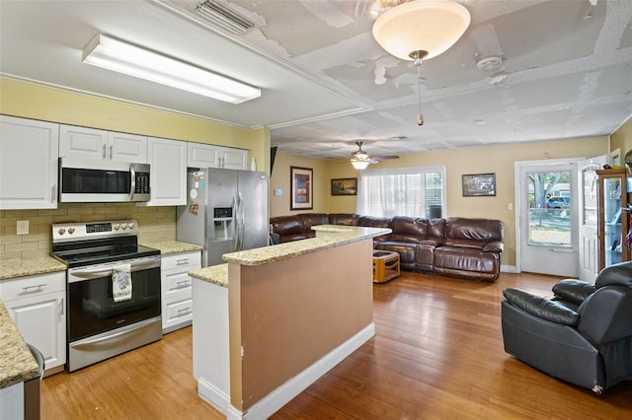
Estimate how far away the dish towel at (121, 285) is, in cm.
277.7
